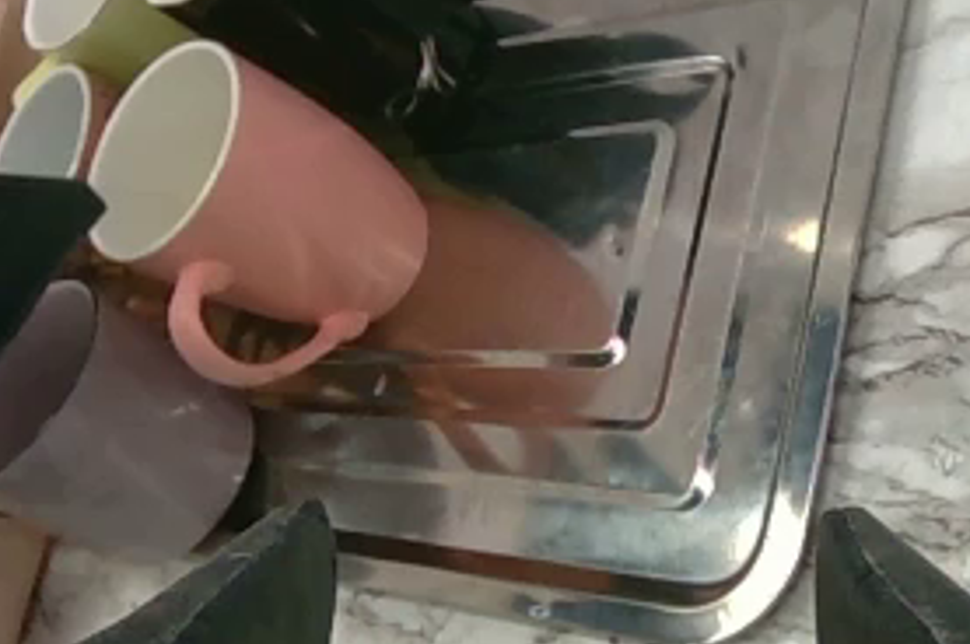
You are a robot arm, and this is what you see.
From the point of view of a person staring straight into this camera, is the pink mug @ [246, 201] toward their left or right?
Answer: right
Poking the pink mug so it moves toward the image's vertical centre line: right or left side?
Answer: left
